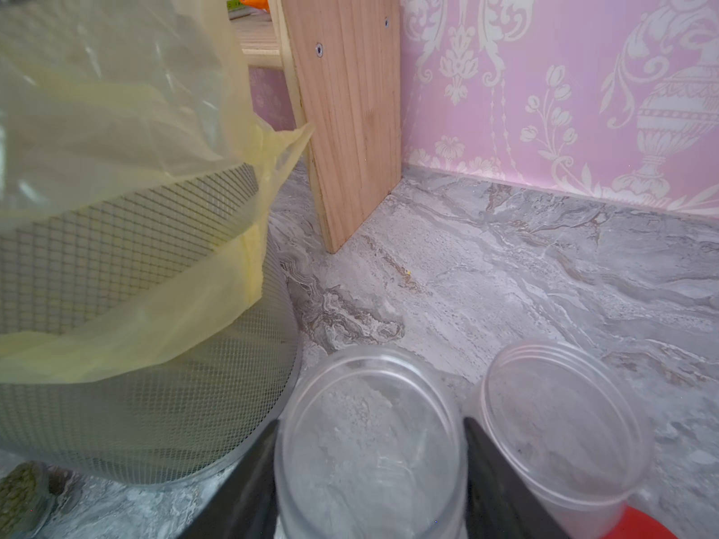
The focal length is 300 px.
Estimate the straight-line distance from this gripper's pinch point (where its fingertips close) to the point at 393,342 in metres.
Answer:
0.210

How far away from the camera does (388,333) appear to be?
0.310 metres

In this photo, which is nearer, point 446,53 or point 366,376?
point 366,376

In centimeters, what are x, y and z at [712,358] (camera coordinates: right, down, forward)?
(31.0, 7.3, 25.6)

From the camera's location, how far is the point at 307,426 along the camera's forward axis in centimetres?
8.8

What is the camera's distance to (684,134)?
35.9cm

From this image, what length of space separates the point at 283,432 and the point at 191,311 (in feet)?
0.268

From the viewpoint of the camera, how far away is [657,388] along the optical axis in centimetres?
24.6

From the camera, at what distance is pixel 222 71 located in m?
0.105

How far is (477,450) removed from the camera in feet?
0.258

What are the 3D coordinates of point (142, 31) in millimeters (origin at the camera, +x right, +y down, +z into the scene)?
(-61, -63, 87)

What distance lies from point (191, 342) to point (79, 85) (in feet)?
0.352

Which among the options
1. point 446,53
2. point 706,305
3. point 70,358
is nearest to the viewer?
point 70,358

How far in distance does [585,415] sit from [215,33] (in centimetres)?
20.3

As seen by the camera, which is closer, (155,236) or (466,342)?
(155,236)

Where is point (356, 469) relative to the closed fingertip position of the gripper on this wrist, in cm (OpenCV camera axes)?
(-0.4, 0.1, -1.4)

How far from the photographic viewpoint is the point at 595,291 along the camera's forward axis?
1.041 ft

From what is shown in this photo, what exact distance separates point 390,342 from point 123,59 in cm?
26.8

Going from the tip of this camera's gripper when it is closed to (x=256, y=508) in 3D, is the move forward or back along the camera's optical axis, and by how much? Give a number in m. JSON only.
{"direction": "back", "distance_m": 0.022}

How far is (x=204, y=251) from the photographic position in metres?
0.134

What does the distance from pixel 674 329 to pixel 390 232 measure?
30.8cm

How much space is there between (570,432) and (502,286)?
0.226 meters

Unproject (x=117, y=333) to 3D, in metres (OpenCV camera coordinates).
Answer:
(-0.087, 0.022, 0.112)

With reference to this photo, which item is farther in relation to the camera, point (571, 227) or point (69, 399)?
point (571, 227)

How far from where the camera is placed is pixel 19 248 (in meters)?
0.080

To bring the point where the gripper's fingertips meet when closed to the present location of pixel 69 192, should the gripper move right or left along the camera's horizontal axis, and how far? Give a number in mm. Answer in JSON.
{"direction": "left", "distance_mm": 68}

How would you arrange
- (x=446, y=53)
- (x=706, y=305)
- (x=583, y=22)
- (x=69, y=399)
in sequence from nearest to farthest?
(x=69, y=399) < (x=706, y=305) < (x=583, y=22) < (x=446, y=53)
